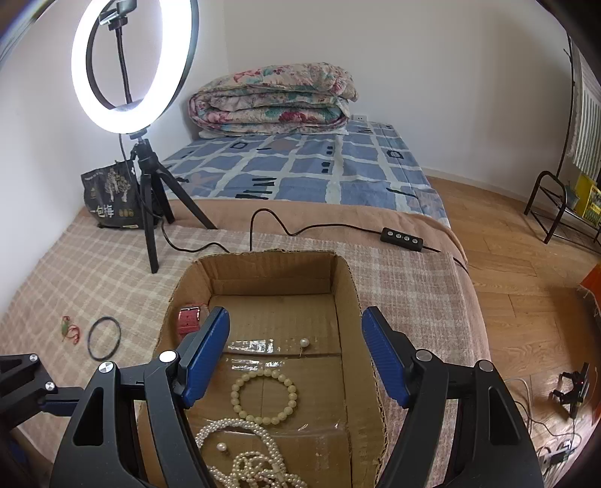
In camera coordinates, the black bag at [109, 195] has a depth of 0.371 meters.
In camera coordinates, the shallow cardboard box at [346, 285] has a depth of 0.220 meters.
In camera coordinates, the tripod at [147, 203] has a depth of 0.290 meters.
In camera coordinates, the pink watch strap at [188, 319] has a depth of 0.181 meters.
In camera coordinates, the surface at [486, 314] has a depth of 0.552 meters.
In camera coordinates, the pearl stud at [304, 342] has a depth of 0.221 meters.
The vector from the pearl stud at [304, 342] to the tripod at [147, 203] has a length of 0.291 meters.
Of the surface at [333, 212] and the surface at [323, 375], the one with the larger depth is the surface at [333, 212].
